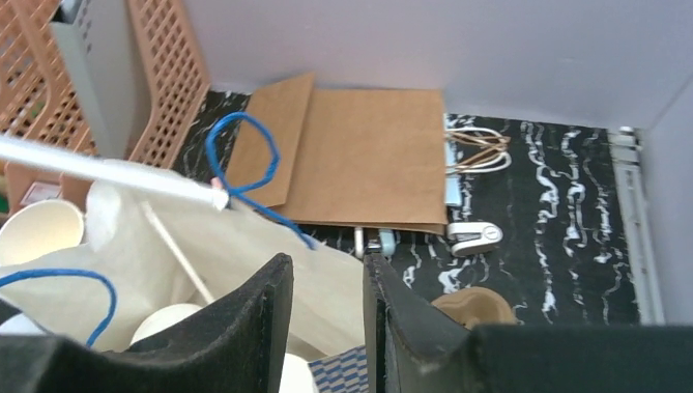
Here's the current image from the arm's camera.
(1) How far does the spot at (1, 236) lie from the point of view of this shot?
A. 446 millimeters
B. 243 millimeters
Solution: A.
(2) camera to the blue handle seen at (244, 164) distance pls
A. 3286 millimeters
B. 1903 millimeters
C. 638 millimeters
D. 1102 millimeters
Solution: C.
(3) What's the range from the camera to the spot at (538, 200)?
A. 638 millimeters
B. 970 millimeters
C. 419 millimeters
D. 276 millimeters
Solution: A.
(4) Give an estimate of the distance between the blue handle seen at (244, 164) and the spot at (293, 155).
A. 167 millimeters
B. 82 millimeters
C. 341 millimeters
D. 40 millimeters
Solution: B.
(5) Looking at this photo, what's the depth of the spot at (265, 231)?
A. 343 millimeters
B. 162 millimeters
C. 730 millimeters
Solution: A.
